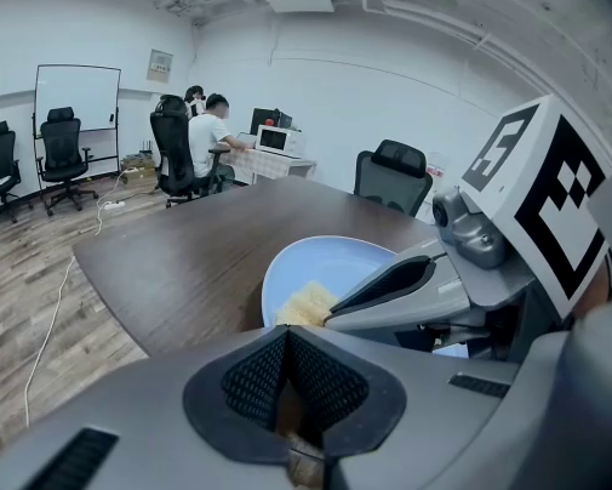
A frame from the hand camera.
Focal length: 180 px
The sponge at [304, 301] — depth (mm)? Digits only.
150
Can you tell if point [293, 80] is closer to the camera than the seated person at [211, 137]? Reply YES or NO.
NO.
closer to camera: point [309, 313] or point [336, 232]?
point [309, 313]
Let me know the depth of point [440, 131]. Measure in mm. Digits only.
1948
